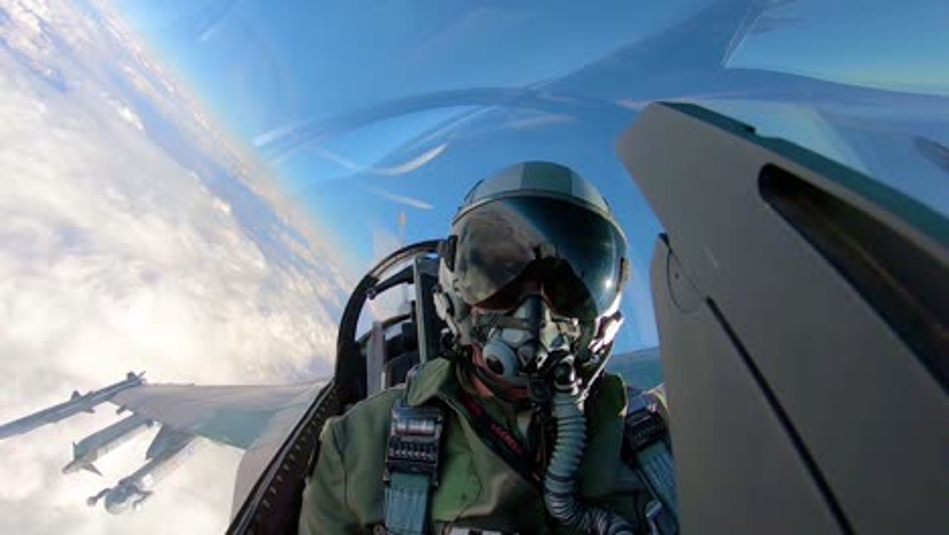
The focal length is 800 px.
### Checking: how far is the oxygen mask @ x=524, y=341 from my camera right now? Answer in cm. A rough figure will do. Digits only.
106

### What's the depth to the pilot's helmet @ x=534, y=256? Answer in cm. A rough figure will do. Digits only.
108

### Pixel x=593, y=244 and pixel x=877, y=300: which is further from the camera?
pixel x=593, y=244

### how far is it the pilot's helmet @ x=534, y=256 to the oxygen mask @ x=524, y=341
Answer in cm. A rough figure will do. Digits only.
12

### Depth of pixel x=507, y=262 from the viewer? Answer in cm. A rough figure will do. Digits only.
108

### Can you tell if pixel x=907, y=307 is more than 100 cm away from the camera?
no

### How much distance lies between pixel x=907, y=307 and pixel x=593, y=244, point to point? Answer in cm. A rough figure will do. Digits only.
66

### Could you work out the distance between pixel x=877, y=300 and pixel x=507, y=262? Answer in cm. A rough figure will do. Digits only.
64

